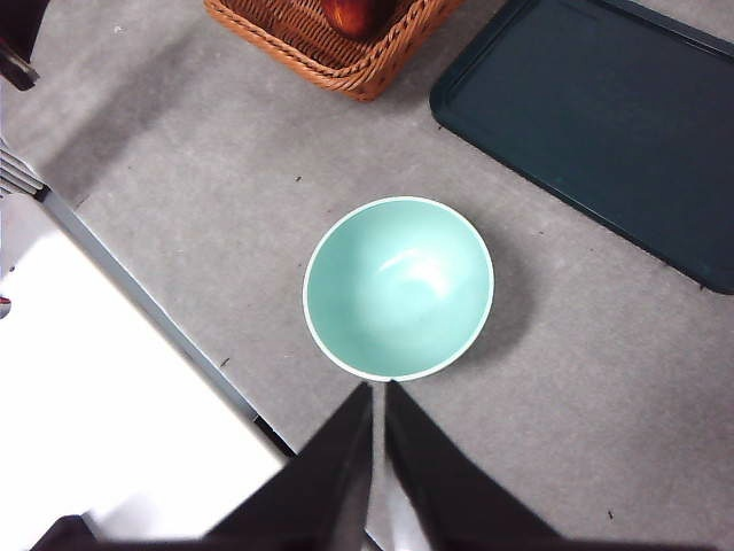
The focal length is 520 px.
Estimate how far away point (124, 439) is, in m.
0.387
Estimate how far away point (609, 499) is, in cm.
30.1
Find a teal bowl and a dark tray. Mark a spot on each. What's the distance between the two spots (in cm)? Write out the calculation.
Teal bowl: at (399, 287), depth: about 37.5 cm
Dark tray: at (608, 126), depth: about 37.3 cm
Offset in the image plane: about 18.9 cm
Depth offset = 37.5 - 37.3 = 0.2 cm
Distance = sqrt(offset in the image plane^2 + depth offset^2) = sqrt(18.9^2 + 0.2^2) = 18.9 cm
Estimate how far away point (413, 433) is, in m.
0.094
